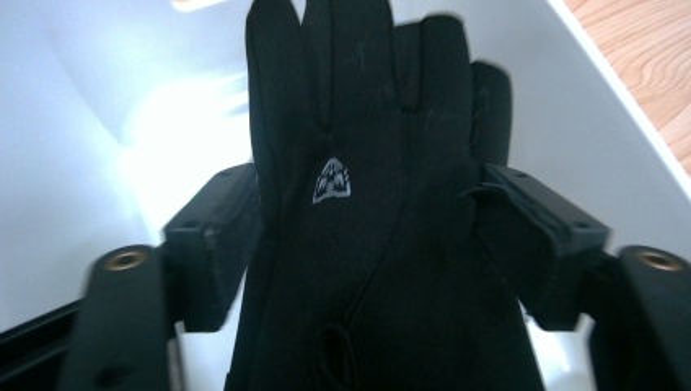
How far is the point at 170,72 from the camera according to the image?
203 mm

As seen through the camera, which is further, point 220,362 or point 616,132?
point 616,132

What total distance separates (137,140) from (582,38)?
0.312 m

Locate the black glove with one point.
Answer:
(375, 202)

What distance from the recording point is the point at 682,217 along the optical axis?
223 millimetres

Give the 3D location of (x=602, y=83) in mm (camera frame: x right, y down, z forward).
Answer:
(182, -79, 248)

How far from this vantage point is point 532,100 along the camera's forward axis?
0.239 m

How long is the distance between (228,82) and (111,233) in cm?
10.7

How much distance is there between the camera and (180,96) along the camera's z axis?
0.209 m

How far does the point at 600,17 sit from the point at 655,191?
13.9 centimetres

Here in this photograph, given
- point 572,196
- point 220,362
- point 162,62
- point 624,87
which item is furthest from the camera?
point 624,87

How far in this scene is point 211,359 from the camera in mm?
174

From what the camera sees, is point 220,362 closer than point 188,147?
Yes

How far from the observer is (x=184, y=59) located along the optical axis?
0.202 m

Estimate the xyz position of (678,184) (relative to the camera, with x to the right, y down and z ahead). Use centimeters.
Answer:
(21.8, -0.7, 23.0)

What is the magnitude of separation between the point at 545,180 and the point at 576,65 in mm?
96

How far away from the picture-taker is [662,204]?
225 millimetres

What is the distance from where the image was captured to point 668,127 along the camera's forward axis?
24.2cm
